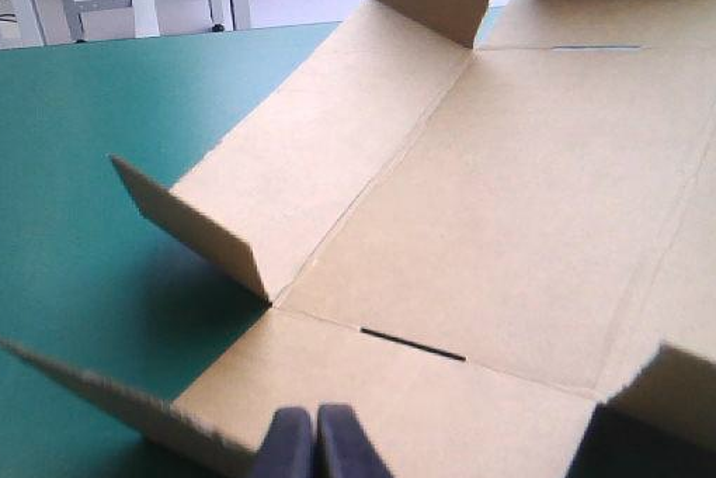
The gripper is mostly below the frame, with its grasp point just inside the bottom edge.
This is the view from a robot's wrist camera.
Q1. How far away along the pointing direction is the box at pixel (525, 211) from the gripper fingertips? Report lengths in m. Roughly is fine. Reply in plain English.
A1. Moving straight along its axis, the tool tip reaches the level of the box at pixel (525, 211) after 0.27 m.

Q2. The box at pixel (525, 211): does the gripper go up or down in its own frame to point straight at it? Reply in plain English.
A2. In the gripper frame, the vertical direction toward the box at pixel (525, 211) is down.

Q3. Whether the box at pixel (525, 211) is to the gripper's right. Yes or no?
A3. yes

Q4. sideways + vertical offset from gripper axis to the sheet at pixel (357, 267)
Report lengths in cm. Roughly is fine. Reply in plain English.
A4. The in-plane displacement from the gripper axis to the sheet at pixel (357, 267) amounts to 3 cm to the right and 6 cm down.

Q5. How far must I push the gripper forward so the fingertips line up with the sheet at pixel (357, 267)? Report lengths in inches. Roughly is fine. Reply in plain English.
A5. The approach depth from the fingertips to the sheet at pixel (357, 267) is about 10 in.

